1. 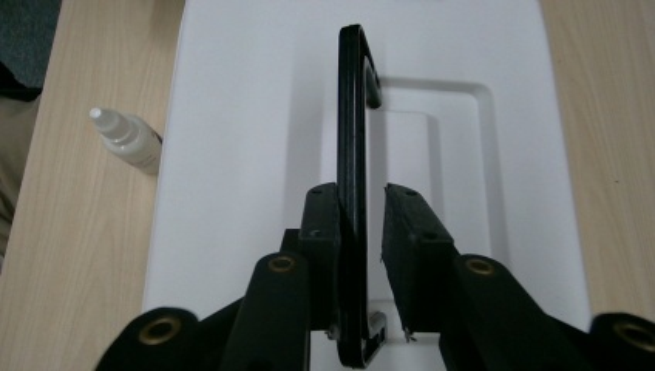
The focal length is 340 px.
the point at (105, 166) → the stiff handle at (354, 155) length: 0.263 m.
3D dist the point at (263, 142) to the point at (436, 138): 0.077 m.
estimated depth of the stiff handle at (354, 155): 0.092 m.
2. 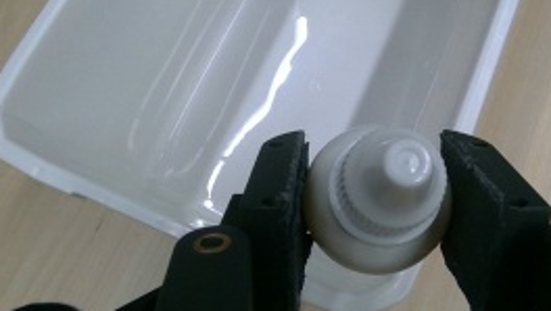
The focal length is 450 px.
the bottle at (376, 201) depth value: 0.080 m.
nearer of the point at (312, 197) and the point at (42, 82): The point at (312, 197).
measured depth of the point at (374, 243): 0.085 m.
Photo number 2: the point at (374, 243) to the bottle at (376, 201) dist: 0.010 m.
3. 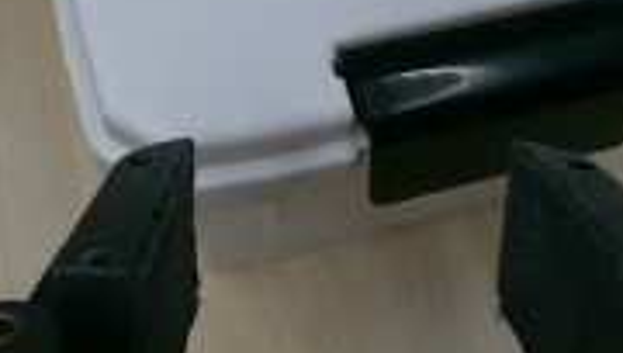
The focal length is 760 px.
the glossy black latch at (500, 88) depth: 0.158 m.
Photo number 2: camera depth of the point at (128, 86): 0.273 m.
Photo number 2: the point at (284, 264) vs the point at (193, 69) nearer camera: The point at (284, 264).
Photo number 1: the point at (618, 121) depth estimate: 0.332 m.
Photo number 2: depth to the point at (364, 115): 0.299 m.
